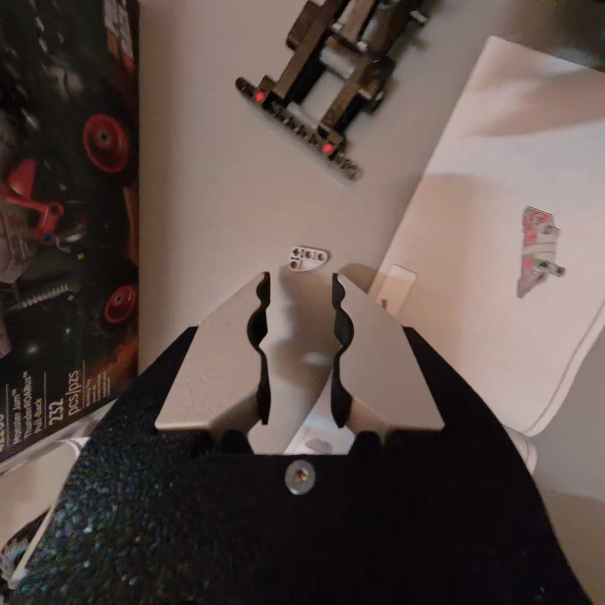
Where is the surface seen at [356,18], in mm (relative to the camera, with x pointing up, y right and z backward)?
(140, 27, -125)

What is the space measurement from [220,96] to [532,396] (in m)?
0.271

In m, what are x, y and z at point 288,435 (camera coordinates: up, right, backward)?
(-0.094, -0.010, -0.180)

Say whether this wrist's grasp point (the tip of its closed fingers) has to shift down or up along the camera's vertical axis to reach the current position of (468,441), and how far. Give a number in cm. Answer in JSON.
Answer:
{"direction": "down", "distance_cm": 4.7}

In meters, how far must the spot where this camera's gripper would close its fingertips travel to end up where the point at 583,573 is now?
0.259

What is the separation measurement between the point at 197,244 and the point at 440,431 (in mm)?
172

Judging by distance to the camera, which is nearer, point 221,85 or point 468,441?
point 468,441

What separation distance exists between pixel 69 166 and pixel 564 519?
353 mm

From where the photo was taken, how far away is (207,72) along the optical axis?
0.164m

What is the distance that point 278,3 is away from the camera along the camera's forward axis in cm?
15.4

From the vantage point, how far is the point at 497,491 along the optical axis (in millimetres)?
52

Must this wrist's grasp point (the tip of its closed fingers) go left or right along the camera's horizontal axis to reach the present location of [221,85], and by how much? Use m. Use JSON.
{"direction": "left", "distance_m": 0.052}

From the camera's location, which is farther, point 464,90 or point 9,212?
point 464,90

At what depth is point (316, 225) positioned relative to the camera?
164 millimetres

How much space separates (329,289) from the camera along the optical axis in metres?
0.120

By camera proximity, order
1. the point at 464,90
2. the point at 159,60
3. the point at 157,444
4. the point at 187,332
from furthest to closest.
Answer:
the point at 159,60, the point at 464,90, the point at 187,332, the point at 157,444

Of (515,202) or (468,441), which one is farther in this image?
(515,202)

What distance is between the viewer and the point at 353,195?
159 mm

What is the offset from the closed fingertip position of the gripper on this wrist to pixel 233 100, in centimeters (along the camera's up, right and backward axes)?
(11.6, -4.4, -1.1)

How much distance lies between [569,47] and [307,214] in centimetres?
16.3

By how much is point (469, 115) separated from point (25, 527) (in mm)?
426

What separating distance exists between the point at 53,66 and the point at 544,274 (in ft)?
0.906

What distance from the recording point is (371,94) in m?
0.132

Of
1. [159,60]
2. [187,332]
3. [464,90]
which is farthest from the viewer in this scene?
[159,60]

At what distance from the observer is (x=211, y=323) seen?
0.096 m

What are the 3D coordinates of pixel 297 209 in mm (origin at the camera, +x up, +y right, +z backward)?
(60, -3, -164)

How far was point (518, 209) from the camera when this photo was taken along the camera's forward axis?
0.480ft
